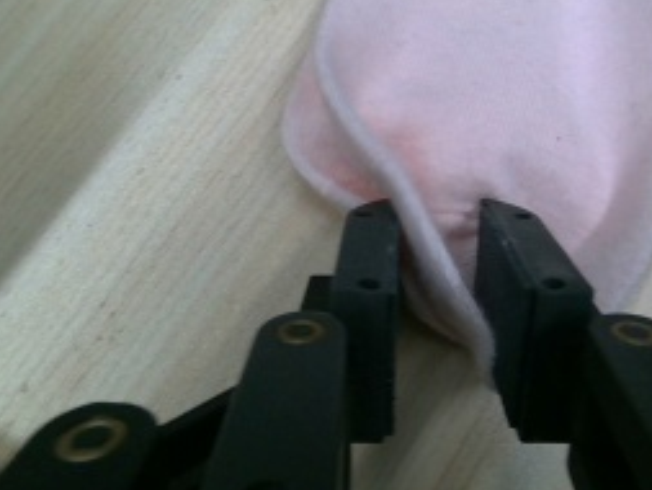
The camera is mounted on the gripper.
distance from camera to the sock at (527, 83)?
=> 4 in.
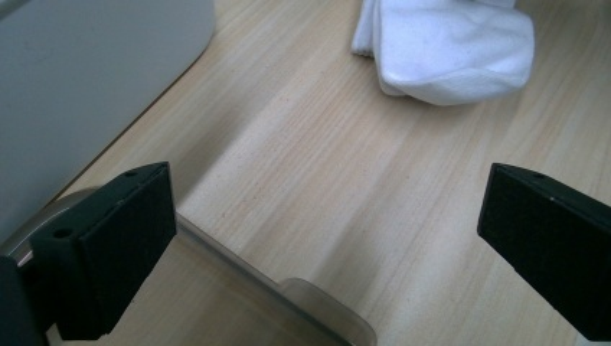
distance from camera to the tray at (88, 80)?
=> 4 in.
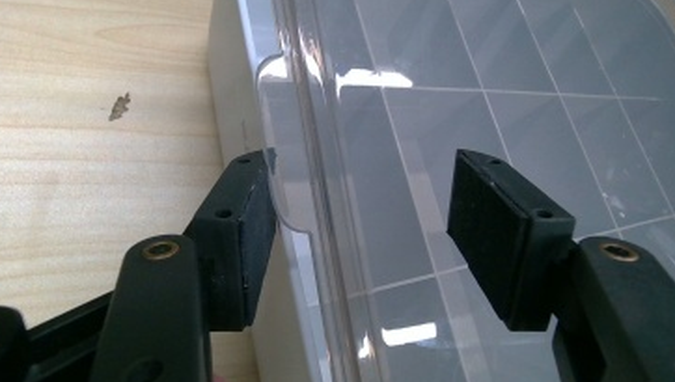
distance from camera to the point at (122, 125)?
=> 7 in.
